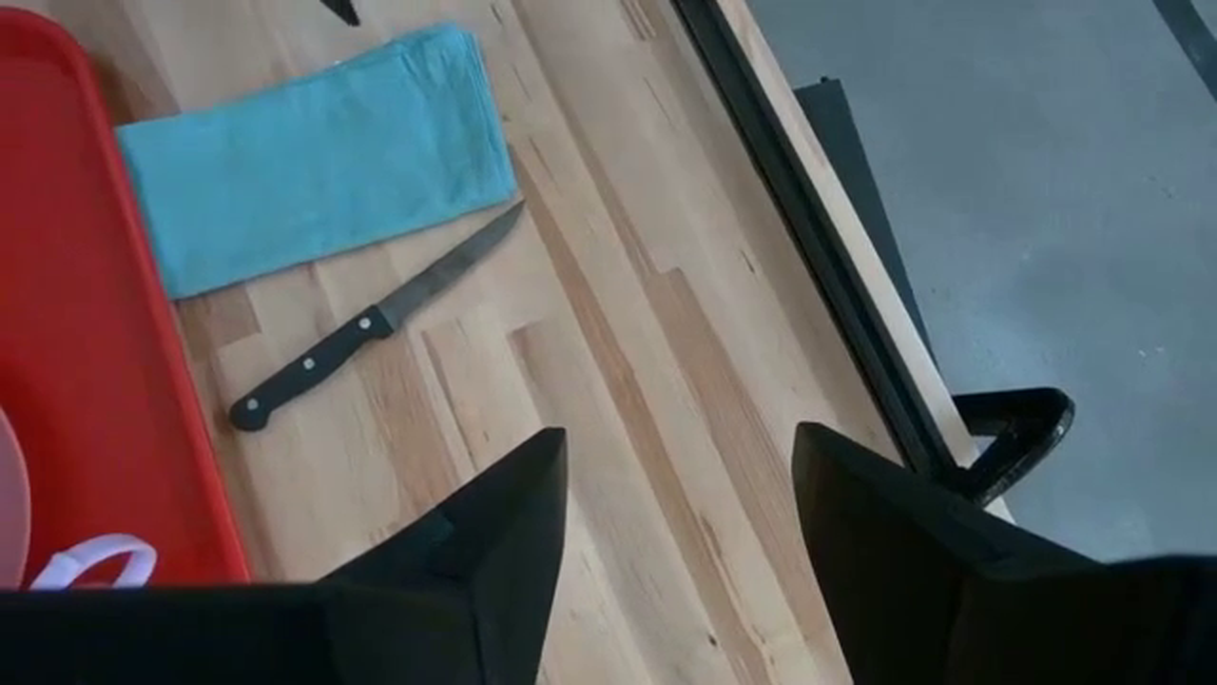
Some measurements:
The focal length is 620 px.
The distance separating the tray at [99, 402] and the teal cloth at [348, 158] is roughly 206 mm.
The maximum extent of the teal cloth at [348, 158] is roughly 225 mm.
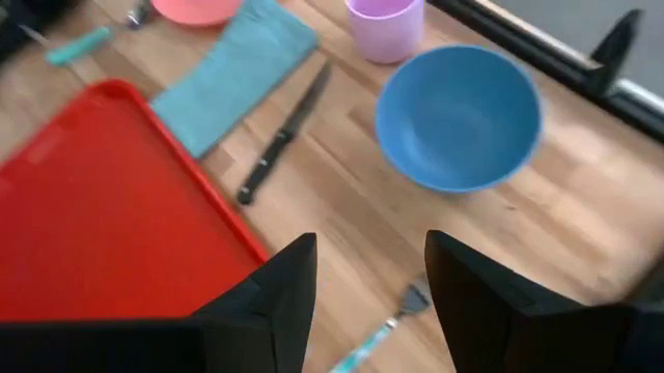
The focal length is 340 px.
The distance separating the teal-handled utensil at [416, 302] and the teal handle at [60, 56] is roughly 641 mm.
